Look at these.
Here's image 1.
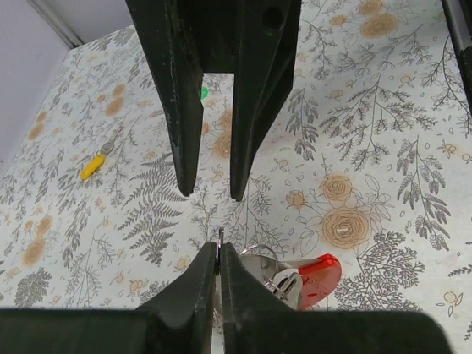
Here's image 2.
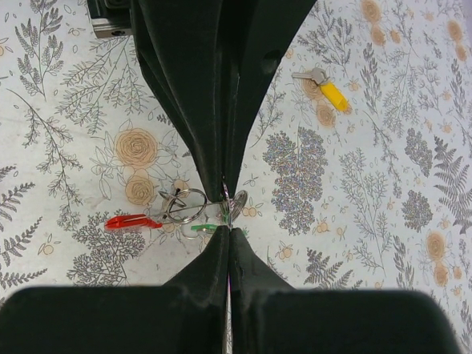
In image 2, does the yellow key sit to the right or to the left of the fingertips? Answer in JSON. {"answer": "right"}
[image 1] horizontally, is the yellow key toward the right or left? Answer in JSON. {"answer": "left"}
